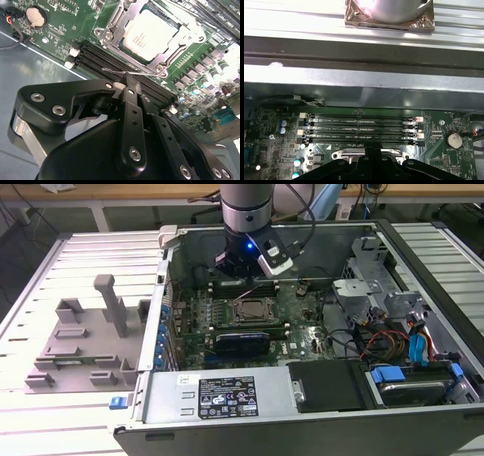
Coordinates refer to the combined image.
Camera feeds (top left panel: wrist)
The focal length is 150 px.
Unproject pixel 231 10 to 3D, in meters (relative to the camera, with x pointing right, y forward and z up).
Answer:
(0.100, 0.132, 0.071)

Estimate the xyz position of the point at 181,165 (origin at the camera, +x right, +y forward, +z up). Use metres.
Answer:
(0.030, 0.070, -0.036)

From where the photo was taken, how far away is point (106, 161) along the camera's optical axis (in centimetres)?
6.4

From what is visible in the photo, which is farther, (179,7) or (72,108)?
(179,7)

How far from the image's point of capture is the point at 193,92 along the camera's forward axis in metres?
0.187

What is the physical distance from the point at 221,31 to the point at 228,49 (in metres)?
0.024

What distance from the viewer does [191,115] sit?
0.741 ft

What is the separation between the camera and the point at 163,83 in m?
0.197

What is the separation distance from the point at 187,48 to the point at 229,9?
0.151 feet

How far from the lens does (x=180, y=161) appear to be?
0.072 meters

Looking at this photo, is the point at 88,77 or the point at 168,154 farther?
the point at 88,77

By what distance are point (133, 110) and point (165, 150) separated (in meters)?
0.030

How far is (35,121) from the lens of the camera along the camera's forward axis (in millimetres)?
68

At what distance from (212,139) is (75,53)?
22.1 cm

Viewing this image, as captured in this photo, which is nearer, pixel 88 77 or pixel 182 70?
pixel 182 70

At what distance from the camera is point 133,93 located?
125 mm

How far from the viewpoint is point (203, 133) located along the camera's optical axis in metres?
0.228
